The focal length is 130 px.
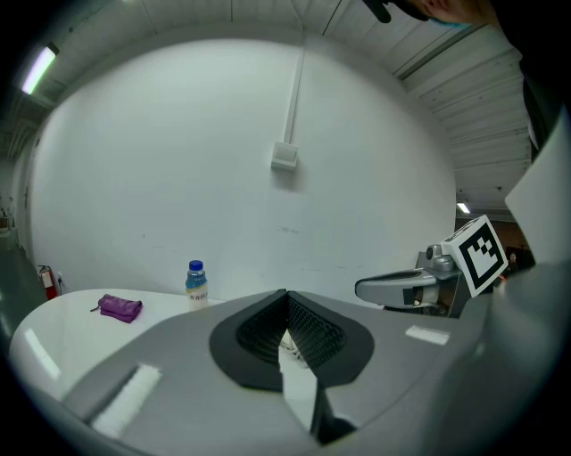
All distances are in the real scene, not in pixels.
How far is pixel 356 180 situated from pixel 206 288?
744 mm

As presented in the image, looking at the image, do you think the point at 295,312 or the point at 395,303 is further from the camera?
the point at 395,303

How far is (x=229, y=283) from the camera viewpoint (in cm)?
48.9

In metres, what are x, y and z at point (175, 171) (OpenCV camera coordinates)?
(-0.435, -0.218, 0.426)

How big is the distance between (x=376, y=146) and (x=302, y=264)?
0.74 m

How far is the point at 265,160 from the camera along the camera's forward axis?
491 millimetres

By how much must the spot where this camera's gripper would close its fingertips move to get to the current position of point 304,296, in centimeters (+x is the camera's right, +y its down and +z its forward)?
(0.7, 0.1, -1.2)

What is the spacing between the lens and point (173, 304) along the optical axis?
379 millimetres

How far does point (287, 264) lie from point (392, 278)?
0.42m

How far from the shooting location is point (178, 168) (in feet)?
1.40

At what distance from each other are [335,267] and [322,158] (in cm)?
48.8

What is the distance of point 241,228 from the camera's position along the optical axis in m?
0.49

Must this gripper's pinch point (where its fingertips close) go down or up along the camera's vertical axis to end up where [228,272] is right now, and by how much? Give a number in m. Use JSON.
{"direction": "down", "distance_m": 0.125}

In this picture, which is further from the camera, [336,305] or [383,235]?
[383,235]

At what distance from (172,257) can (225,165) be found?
0.42 m

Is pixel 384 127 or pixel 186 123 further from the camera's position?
pixel 384 127

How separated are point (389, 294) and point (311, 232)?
42.4 centimetres

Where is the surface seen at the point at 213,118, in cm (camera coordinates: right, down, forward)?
(-30.1, -45.9, 43.7)

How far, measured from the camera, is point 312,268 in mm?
553

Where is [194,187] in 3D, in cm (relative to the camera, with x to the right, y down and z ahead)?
(-34.6, -14.8, 44.6)

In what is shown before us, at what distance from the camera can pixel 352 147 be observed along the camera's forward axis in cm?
56.5

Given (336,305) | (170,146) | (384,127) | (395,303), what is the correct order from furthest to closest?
(384,127), (170,146), (395,303), (336,305)

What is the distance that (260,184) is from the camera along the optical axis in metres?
0.49

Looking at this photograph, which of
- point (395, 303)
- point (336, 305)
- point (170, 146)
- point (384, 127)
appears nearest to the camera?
point (336, 305)

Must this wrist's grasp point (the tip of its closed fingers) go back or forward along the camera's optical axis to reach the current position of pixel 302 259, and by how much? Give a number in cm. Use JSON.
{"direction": "forward", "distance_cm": 43.2}

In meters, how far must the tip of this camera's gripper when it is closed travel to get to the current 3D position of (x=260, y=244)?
0.41

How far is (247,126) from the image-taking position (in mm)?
467
